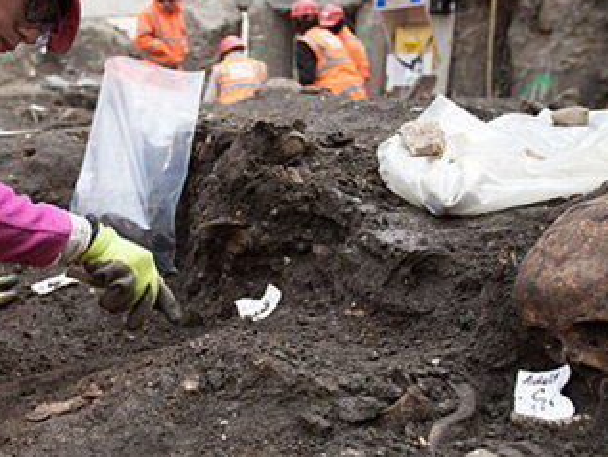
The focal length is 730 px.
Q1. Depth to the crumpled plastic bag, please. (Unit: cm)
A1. 129.8 cm

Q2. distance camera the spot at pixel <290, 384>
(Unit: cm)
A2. 74.8 cm

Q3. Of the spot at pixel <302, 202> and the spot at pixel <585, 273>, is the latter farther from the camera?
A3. no

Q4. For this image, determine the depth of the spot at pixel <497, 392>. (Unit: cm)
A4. 70.8 cm

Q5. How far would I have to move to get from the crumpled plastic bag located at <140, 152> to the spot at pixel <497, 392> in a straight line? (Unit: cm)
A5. 77.7 cm

